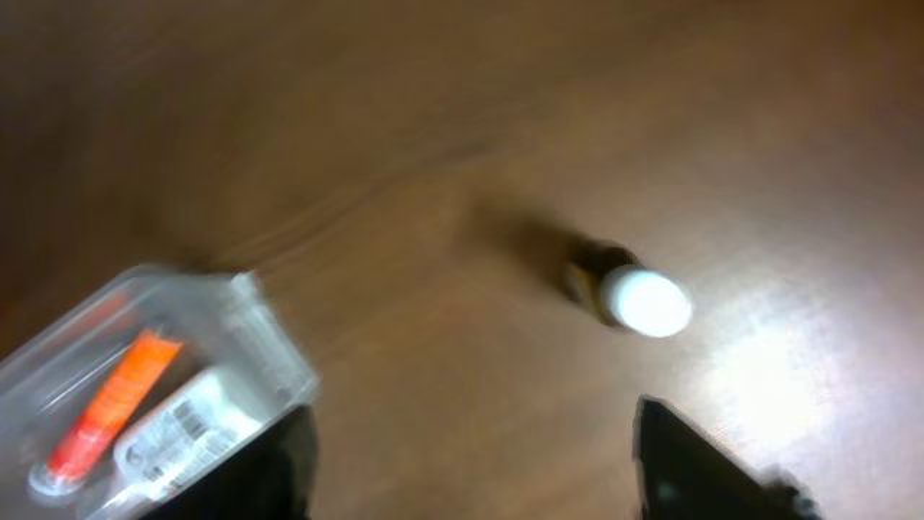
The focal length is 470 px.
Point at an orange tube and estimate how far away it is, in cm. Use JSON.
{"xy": [152, 351], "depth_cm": 32.0}
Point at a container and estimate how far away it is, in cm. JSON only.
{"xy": [210, 308], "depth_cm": 26.4}
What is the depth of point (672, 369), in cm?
33.8
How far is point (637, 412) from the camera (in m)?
0.34
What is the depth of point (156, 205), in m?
0.34
